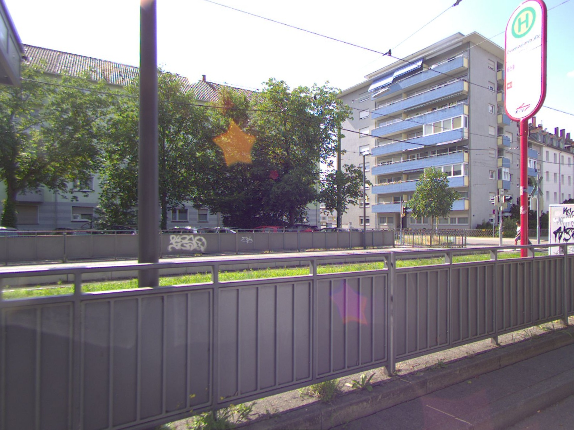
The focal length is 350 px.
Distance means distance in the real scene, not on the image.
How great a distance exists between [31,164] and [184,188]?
8397mm

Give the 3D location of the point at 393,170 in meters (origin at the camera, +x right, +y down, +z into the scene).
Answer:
(15.40, -6.16, 50.26)

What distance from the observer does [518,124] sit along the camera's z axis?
408cm

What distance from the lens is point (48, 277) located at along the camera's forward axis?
932 cm

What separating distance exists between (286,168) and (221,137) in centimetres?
512

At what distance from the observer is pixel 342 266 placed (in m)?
11.3

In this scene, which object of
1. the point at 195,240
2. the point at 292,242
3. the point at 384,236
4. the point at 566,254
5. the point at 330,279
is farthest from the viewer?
the point at 384,236

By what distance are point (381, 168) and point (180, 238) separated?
1645 inches

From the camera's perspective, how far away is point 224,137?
25.8m

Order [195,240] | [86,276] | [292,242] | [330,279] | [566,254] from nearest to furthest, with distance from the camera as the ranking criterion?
[566,254], [330,279], [86,276], [195,240], [292,242]

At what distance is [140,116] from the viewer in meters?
2.10

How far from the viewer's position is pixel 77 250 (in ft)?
38.6

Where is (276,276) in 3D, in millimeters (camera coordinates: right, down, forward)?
(-263, 1568, 9313)

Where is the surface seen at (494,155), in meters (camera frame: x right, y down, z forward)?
(26.92, -7.45, 44.41)

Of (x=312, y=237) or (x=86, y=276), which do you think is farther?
(x=312, y=237)

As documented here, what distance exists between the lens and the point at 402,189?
48929 mm

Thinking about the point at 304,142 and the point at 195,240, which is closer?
the point at 195,240

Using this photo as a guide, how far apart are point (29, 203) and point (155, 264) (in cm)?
2910

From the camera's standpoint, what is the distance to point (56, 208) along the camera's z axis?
3325 centimetres

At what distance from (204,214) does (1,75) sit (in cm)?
3729

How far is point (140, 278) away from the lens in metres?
9.02

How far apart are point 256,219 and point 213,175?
5.42 m

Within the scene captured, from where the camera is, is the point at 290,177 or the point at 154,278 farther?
the point at 290,177
